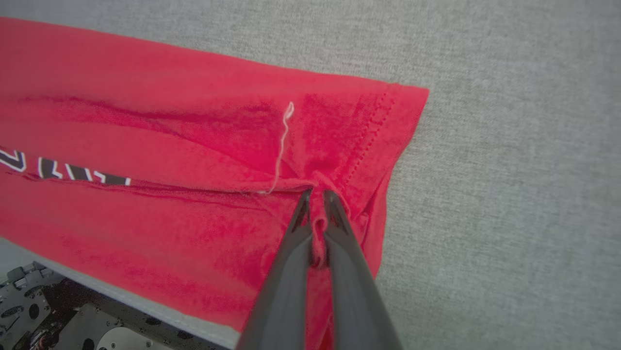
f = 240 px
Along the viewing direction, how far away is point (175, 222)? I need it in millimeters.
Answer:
125mm
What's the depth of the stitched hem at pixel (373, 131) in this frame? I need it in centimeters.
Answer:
10.5cm
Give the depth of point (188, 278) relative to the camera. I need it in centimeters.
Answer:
12.5cm
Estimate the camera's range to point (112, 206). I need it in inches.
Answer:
5.2in
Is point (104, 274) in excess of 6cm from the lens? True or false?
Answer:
True
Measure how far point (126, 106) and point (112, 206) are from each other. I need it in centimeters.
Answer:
5.7cm
